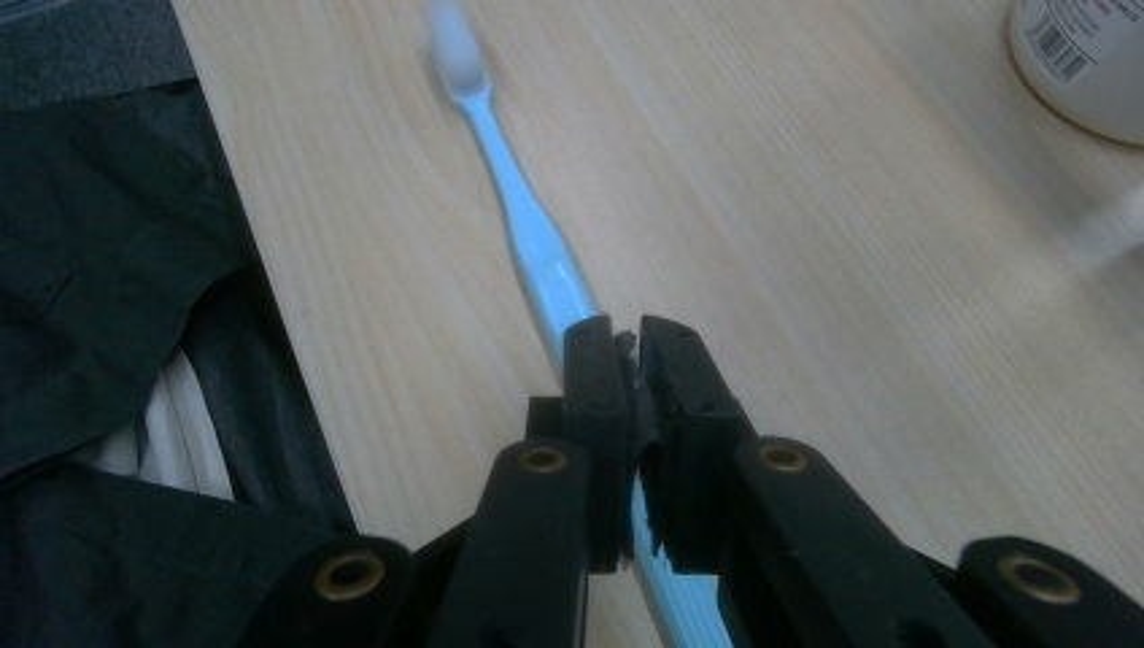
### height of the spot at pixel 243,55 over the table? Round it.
0.00 meters

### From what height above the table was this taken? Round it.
0.14 meters

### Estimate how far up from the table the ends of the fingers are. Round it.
0.03 meters

